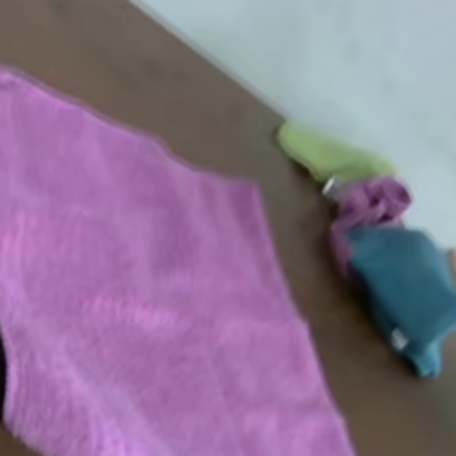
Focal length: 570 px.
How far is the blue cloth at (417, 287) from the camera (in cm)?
60.9
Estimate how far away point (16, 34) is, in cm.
38.7
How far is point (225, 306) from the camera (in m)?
0.415
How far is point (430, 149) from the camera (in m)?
0.985
